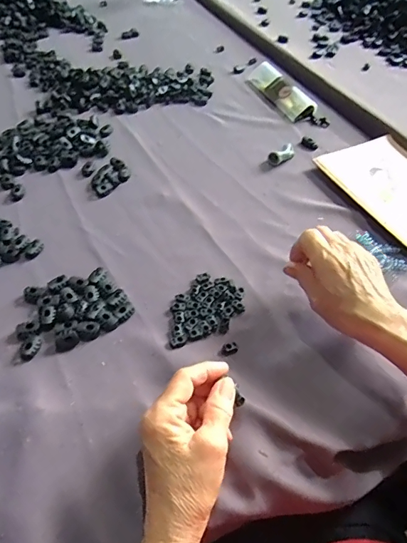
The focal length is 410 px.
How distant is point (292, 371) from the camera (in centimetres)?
38.6

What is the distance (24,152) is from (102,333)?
0.324 metres

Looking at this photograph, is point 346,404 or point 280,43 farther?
point 280,43

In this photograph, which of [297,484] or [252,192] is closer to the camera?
[297,484]

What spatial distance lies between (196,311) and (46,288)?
0.160m

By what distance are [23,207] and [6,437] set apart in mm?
295

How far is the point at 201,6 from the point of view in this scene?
3.276 ft

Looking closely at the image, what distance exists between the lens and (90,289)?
436mm

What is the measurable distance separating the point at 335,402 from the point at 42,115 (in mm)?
594

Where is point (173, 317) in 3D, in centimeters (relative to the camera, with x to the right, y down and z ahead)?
(-3.1, 4.7, 42.2)

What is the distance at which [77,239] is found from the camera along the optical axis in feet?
1.611

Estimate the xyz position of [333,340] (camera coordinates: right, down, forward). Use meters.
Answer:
(0.126, 0.067, 0.400)

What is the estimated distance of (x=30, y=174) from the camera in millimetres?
565

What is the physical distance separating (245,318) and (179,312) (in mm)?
68

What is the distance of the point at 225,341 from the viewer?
409 mm

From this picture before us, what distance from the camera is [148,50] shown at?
0.834 m

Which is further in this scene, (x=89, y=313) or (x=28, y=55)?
(x=28, y=55)

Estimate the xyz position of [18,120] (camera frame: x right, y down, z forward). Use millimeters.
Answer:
(-288, -235, 643)

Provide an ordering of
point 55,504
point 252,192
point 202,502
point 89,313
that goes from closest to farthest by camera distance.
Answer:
1. point 202,502
2. point 55,504
3. point 89,313
4. point 252,192

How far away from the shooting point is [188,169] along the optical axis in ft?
1.941

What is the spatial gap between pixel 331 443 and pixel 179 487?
5.67 inches

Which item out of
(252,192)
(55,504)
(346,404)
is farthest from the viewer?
(252,192)

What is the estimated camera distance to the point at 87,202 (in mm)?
535
